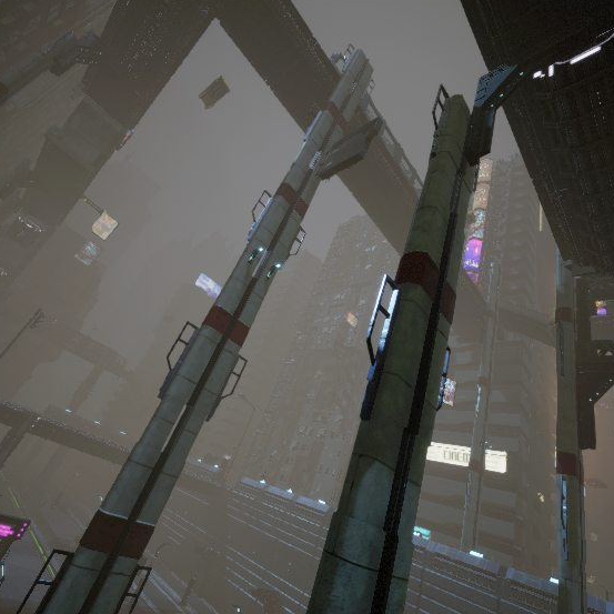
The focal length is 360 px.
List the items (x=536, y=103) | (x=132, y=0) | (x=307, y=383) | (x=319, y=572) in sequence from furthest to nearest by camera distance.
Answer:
1. (x=307, y=383)
2. (x=132, y=0)
3. (x=536, y=103)
4. (x=319, y=572)

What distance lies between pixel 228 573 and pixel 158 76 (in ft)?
179

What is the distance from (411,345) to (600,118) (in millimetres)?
12430

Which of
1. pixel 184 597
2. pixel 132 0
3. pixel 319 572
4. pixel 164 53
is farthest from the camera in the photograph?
pixel 184 597

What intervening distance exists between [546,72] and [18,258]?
80087 mm

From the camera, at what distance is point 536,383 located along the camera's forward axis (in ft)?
161

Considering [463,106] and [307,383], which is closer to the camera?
[463,106]

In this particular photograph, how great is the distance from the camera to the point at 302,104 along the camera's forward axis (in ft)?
101

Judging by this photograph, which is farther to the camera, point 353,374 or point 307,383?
point 307,383

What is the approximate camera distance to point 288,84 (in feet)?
97.8

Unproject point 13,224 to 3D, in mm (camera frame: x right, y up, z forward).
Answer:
(-47729, 13362, 59276)

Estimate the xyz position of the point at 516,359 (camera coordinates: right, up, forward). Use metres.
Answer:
(27.95, -6.96, 46.48)

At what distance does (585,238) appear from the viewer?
58.5ft

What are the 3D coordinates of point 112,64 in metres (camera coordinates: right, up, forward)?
(-18.10, 22.60, 33.97)

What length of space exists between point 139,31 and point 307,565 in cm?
5240

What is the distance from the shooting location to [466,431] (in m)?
46.7

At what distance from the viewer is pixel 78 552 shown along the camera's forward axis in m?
12.1

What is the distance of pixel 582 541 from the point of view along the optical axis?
53.3 feet

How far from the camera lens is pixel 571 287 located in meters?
22.9

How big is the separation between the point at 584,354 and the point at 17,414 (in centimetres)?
5039

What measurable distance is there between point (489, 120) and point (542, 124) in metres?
4.65

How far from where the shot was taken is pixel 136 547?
42.8 feet
